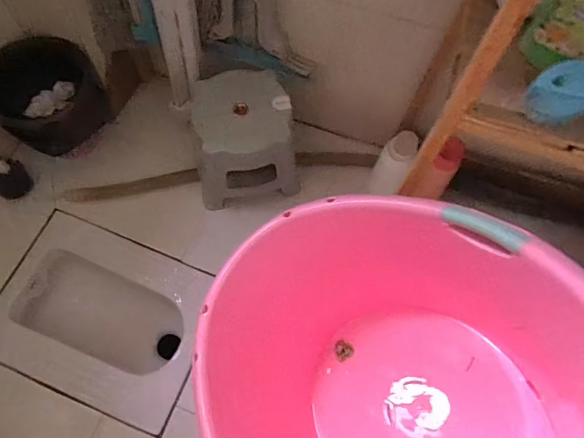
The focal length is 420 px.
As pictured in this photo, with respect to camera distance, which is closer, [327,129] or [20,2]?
[20,2]

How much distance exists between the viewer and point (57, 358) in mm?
1020

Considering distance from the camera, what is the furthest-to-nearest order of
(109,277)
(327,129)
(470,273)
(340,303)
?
(327,129) > (109,277) > (340,303) > (470,273)

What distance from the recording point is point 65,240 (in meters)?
1.121

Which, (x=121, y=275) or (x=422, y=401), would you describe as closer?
(x=422, y=401)

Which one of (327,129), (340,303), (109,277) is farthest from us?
(327,129)

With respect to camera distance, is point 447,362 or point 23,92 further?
point 23,92

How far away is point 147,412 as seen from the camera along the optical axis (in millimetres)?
1005

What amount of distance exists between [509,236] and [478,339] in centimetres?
41.9

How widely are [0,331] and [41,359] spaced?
0.131 meters

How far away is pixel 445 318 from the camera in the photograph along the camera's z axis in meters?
0.939

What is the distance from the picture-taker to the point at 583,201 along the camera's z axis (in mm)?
1157

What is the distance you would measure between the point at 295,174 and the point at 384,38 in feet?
1.372

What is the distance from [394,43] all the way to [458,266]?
59.7cm

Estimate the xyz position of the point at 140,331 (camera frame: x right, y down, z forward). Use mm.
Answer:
(-420, 311, 1127)

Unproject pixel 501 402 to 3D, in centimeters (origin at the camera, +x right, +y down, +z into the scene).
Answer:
(40.5, 35.7, 84.9)

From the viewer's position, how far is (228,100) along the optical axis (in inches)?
44.78

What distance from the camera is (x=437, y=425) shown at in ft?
2.960

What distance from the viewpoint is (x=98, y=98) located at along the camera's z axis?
3.813ft

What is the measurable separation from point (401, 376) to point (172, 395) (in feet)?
1.821

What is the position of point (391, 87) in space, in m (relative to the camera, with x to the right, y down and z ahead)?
(0.269, -0.360, 1.175)

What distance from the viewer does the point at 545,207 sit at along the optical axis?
1249 mm

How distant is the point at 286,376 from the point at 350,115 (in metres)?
0.745
